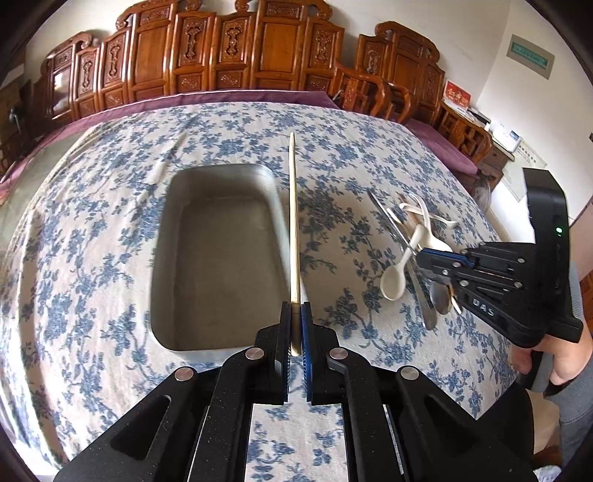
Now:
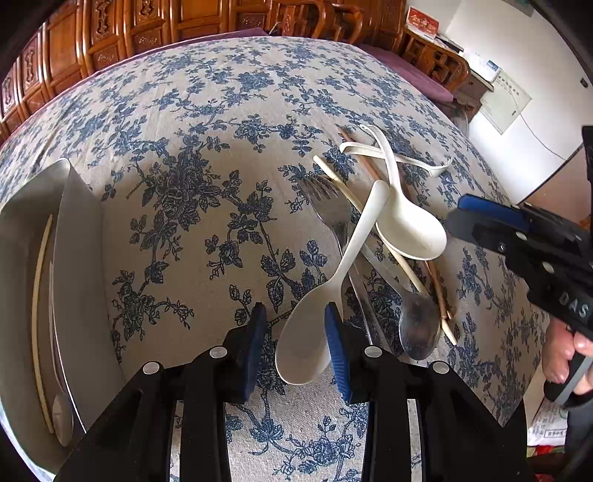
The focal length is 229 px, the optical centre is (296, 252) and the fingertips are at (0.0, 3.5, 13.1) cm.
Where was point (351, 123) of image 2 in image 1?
[404, 192]
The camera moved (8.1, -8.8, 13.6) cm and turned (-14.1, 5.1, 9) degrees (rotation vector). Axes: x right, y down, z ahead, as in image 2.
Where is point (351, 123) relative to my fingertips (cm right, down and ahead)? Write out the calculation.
Same point in image 1: (404, 192)
Lens distortion: too large to triangulate
Estimated depth ≈ 22.3 cm
Right of the camera ≈ 6.3 cm
Down from the camera ≈ -14.6 cm
Offset = (right, down, depth) − fingertips = (6.3, -14.6, 22.3) − (0.0, 3.5, 13.1) = (6.3, -18.1, 9.2) cm
Would closing now pinch that exact spot? no
